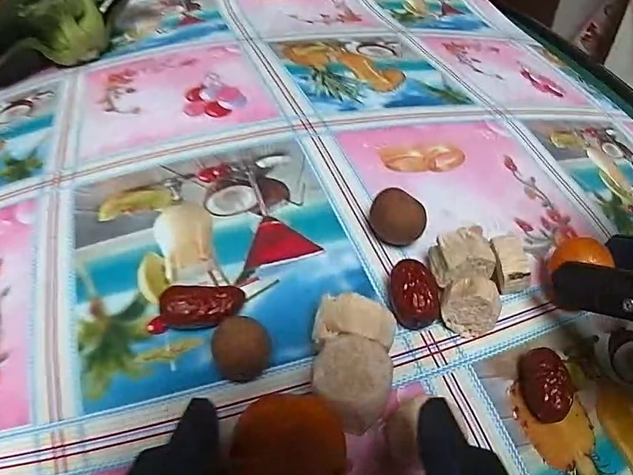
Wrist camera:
Determine the physical width of the brown round fruit at (395, 215).
25 mm
From this vantage point, how far off is the brown round fruit at (395, 215)?
181 mm
